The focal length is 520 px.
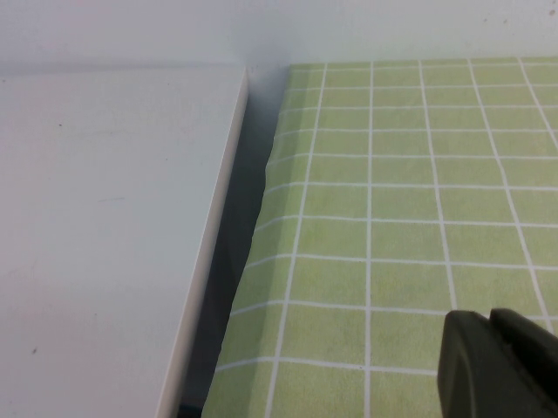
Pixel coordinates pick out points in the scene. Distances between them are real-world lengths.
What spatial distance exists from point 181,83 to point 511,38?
34.2cm

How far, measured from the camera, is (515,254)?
33.3 cm

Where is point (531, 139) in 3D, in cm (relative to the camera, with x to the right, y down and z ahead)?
(20.3, -5.8, 42.5)

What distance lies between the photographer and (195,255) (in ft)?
1.180

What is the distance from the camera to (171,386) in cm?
28.9

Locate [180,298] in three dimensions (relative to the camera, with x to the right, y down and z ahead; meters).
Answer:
(-0.063, 0.055, 0.331)

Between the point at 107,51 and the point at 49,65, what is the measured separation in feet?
0.260

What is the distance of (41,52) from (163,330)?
440 mm

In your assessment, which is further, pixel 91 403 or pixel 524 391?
pixel 91 403

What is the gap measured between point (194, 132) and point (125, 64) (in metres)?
0.181

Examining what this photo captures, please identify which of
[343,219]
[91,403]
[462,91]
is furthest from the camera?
[462,91]

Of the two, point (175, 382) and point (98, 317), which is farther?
point (98, 317)

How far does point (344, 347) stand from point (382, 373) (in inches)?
0.97

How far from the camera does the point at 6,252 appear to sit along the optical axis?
37.8cm

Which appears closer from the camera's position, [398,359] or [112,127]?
[398,359]

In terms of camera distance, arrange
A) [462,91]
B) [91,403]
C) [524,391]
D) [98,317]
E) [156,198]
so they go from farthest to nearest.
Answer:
[462,91] > [156,198] > [98,317] > [91,403] > [524,391]

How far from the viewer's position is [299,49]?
562 mm

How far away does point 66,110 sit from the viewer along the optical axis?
21.27 inches

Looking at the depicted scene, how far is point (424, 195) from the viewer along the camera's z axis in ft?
1.258

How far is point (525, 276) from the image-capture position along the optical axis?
318 millimetres

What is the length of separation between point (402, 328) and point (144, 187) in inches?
9.33

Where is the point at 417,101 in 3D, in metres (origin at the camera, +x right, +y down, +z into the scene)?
(0.127, -0.102, 0.487)

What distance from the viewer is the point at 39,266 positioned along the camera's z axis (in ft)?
1.194
